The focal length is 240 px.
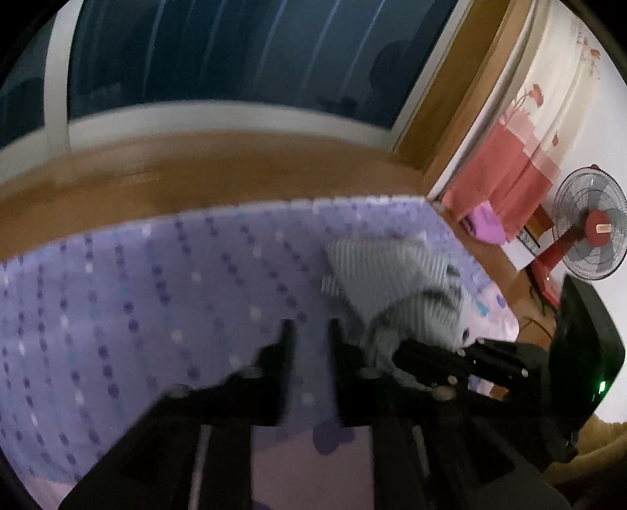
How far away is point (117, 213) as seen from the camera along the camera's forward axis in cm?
22.3

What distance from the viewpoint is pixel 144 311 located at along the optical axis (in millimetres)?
193

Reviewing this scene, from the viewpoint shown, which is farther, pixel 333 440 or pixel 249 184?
pixel 249 184

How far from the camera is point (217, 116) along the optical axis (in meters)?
0.298

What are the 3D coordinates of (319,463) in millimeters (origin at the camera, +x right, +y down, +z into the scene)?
(6, 172, 157)

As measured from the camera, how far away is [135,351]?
0.166 m

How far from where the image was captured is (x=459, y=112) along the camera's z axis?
1.264 feet

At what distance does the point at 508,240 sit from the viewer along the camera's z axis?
0.716 m

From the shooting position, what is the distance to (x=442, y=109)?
41.1 centimetres

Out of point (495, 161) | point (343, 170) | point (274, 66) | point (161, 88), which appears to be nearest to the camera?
point (161, 88)

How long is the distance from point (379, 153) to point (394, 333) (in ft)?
1.359

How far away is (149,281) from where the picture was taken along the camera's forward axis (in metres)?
0.213

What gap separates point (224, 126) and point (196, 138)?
0.186 feet

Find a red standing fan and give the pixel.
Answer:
(591, 228)

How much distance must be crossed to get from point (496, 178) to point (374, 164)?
0.446 meters

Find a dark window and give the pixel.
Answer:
[235,59]

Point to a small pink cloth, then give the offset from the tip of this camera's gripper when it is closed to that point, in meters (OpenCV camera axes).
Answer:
(486, 224), offset (0.555, -0.163, 0.488)

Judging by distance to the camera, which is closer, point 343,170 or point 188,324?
point 188,324

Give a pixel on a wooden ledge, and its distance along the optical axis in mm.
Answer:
[235,169], 287 mm

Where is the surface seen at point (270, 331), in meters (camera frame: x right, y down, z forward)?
(-0.042, 0.067, 0.231)

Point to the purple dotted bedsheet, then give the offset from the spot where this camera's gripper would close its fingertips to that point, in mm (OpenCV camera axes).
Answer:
(156,294), offset (-159, -4, 78)

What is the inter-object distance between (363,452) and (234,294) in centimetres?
20.8
